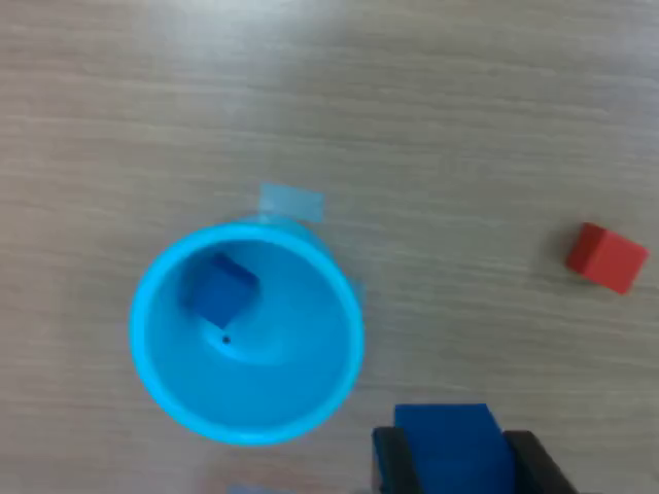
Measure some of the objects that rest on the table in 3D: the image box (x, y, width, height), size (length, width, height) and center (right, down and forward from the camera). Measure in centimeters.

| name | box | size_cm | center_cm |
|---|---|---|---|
| red cube | [566, 222, 83, 72] | [2.7, 2.5, 2.7] | [13.8, 0.4, 32.1] |

